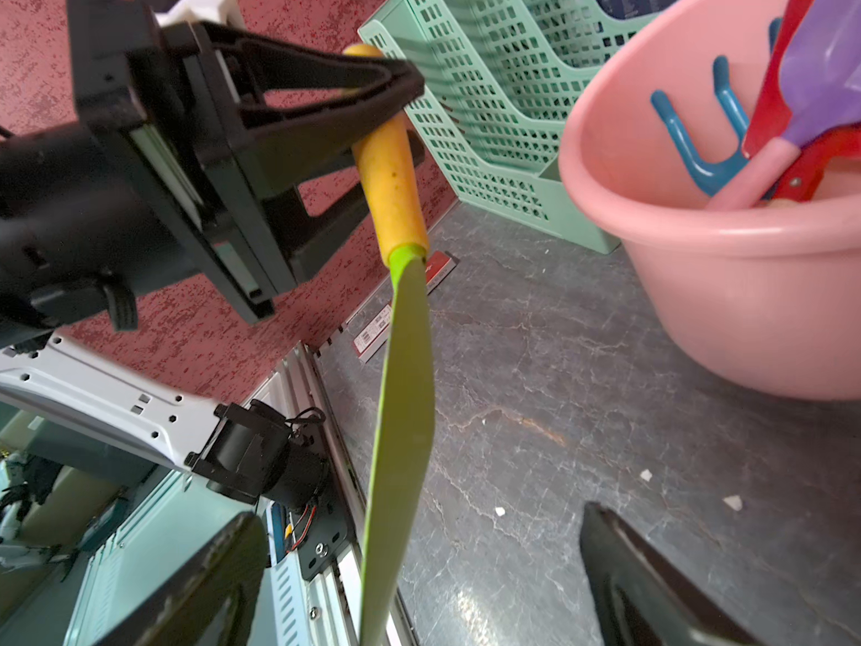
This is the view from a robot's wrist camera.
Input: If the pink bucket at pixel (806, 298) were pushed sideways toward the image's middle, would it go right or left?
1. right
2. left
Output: 2
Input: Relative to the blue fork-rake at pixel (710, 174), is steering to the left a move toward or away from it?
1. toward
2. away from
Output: 2
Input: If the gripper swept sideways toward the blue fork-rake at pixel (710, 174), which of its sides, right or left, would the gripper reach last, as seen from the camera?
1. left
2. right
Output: 2
